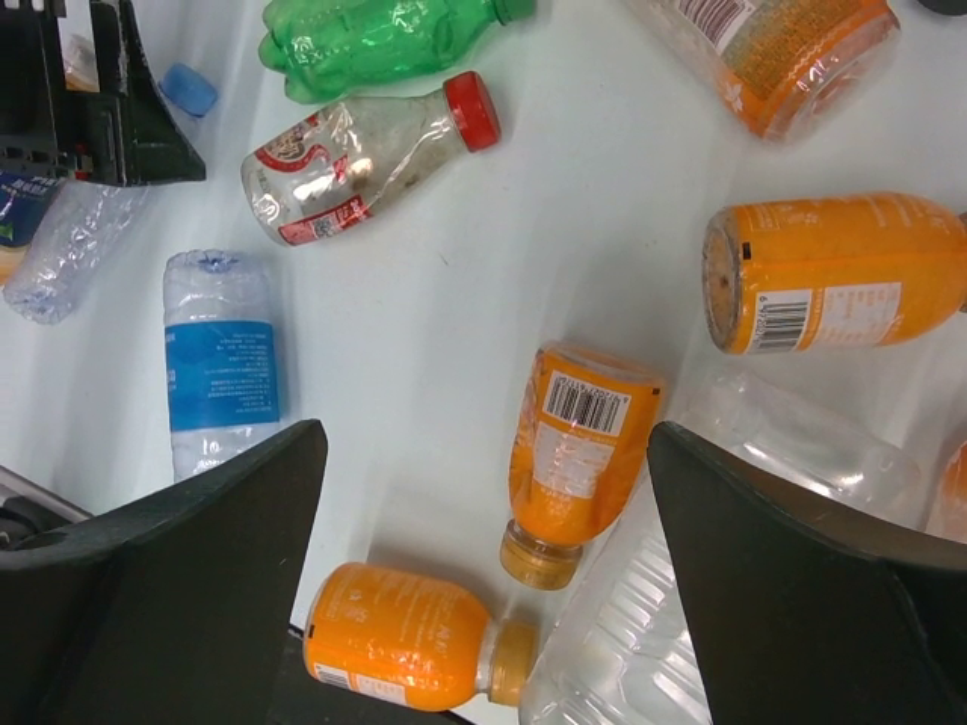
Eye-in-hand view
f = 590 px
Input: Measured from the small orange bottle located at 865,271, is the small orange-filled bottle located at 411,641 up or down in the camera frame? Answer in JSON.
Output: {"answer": "down"}
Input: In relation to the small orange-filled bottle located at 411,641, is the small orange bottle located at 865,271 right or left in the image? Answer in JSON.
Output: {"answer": "right"}
